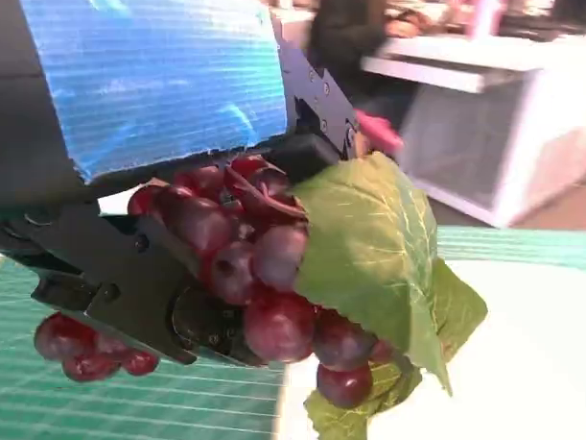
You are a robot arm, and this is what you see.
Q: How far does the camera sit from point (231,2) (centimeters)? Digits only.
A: 6.9
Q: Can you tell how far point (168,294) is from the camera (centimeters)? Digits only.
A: 8.4
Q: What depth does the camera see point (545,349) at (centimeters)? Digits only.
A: 23.2
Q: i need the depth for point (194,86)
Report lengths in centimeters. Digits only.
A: 6.4
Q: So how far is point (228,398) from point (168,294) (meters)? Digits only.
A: 0.160
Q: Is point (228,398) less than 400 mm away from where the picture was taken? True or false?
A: True
